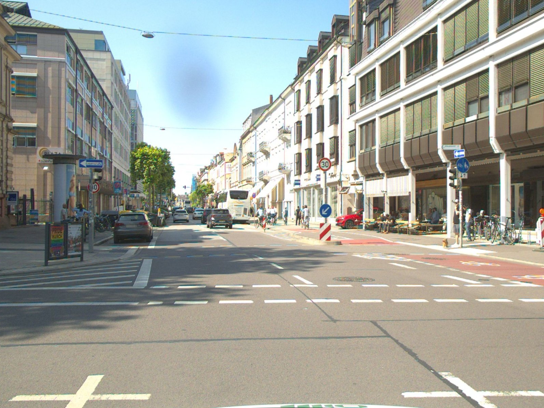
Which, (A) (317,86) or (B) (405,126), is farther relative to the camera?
(A) (317,86)

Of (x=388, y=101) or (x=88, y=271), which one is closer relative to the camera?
(x=88, y=271)

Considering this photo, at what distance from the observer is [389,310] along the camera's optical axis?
25.8 ft

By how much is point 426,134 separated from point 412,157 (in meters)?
1.82

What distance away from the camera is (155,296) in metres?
9.24

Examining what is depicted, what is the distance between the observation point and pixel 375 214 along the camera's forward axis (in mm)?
40152

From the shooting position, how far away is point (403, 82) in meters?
32.2

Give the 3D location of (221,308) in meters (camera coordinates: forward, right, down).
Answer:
(8.09, -0.73, 1.45)

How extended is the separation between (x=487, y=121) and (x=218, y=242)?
12.9 m

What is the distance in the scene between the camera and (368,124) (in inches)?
1554

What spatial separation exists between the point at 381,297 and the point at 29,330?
5.29 m

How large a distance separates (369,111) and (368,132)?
2.83 meters

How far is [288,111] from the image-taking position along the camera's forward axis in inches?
2563

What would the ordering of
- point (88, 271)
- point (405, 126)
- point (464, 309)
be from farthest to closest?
point (405, 126), point (88, 271), point (464, 309)

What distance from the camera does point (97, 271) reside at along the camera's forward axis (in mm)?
13531

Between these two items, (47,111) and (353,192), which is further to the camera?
(47,111)

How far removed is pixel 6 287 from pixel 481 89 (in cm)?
2076

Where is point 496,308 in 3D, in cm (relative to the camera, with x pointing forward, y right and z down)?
(796, 331, 146)

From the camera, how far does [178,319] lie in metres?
7.32

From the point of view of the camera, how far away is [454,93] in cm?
2654

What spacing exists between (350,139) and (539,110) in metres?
23.1

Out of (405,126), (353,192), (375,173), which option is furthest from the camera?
(353,192)

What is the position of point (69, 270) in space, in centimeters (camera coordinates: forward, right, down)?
(1432, -519, 162)
